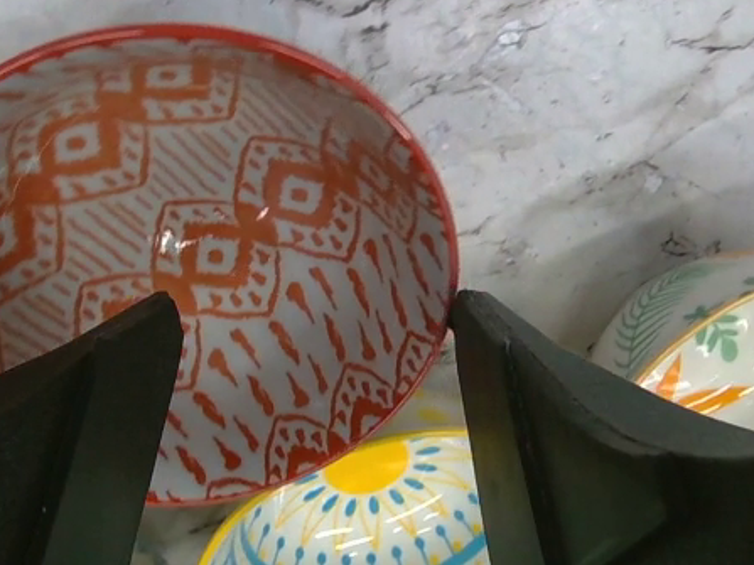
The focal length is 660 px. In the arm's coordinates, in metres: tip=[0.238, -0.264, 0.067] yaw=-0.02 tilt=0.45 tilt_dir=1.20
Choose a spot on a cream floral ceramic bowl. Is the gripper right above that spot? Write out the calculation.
Cream floral ceramic bowl: at (378, 535)
Going straight down, the gripper lands at: (304, 253)
Error right in the picture: about 0.026 m
Error up in the picture: about -0.136 m
Picture right, in the arm's axes = (cos(yaw), sin(yaw)) = (cos(-0.02), sin(-0.02)) = (1.000, -0.020)
Picture up, in the arm's axes = (-sin(yaw), cos(yaw)) = (0.020, 1.000)
Move = error right * picture right + error up * picture up = 0.026 * (1.000, -0.020) + (-0.136) * (0.020, 1.000) = (0.023, -0.137) m
Target = tip + move = (0.238, -0.264) + (0.023, -0.137) = (0.261, -0.401) m
Length of the move = sqrt(0.023^2 + (-0.137)^2) = 0.139 m
Lined up (within 0.02 m)? 0.139 >= 0.02, so no
